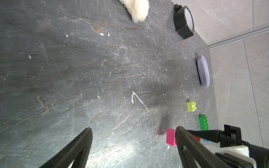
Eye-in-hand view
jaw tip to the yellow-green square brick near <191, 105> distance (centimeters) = 35
